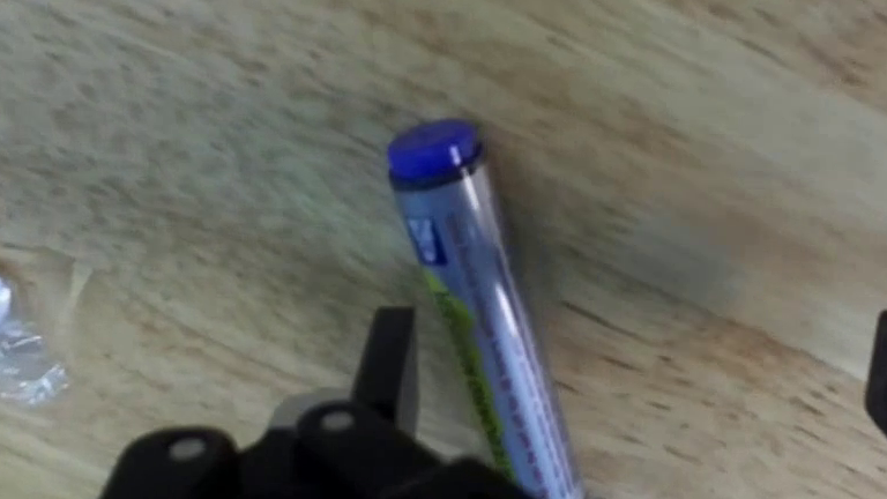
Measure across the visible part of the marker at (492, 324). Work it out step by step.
Actual size ≈ 1.5 cm
Endpoints: (451, 337), (526, 315)
Size in the image = √((526 - 451)² + (337 - 315)²) = 78 px
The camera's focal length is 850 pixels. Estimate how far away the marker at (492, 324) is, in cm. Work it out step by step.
Depth = focal length · actual size / size in the image = 850 · 1.5 / 78 = 16.3 cm
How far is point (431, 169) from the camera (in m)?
0.152
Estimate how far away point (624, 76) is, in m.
0.157
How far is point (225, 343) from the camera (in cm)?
19.2
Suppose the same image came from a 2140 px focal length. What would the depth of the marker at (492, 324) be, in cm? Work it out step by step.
Depth = focal length · actual size / size in the image = 2140 · 1.5 / 78 = 41.2 cm
